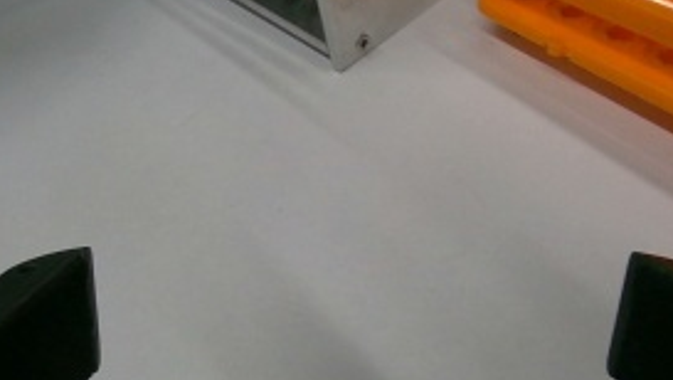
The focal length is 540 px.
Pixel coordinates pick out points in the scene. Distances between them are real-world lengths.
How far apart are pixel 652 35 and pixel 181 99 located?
20.6 centimetres

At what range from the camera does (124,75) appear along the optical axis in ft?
0.993

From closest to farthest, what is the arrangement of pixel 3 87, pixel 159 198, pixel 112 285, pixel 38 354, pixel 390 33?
pixel 38 354 → pixel 112 285 → pixel 159 198 → pixel 390 33 → pixel 3 87

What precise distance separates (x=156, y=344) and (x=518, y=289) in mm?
129

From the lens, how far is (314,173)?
0.745 ft

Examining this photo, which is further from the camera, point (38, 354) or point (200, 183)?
point (200, 183)

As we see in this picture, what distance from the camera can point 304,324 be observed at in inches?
7.24

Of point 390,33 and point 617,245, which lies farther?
point 390,33

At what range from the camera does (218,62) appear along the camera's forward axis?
29.2 cm

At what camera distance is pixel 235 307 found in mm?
194

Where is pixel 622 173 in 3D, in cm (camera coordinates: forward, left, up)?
(19.8, -10.1, 0.5)

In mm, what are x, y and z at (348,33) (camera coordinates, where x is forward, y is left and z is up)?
(254, -5, 72)

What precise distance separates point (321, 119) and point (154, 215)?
0.087m

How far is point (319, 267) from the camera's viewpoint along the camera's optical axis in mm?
197

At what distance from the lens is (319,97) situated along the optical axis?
0.842 ft

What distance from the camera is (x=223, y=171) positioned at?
23.9cm

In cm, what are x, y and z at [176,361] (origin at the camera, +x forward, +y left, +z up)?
(18.4, 5.7, -6.1)

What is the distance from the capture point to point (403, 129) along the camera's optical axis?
23.3 cm

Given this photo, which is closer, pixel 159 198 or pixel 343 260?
pixel 343 260

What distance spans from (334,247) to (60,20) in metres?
0.279

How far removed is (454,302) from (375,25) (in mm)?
144

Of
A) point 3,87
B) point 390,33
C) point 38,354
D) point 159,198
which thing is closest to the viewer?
point 38,354

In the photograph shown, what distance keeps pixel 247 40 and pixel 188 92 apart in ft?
0.149
